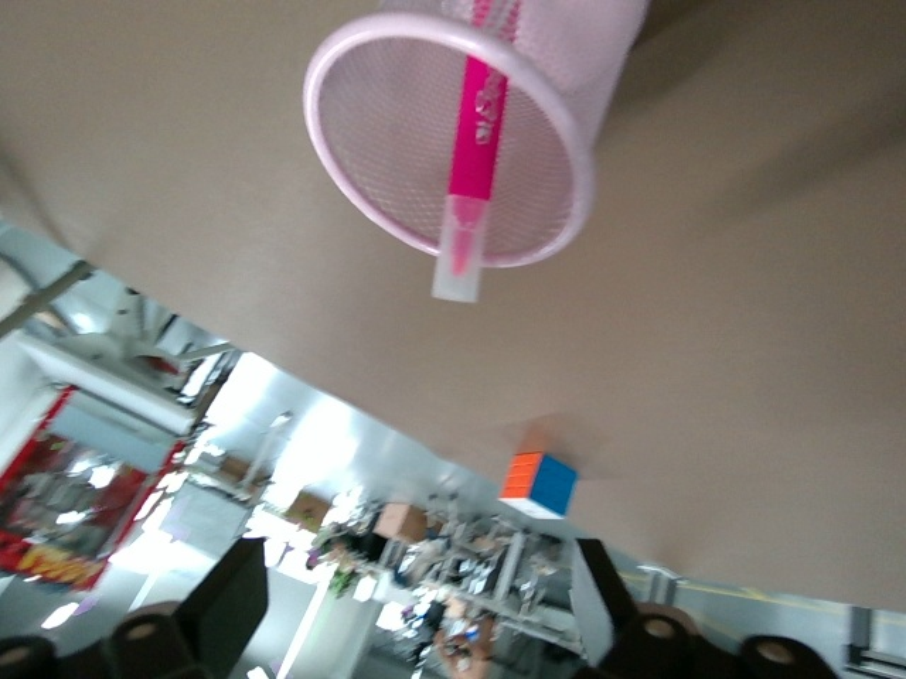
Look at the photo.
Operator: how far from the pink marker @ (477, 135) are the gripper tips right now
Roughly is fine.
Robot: Approximately 12 cm.
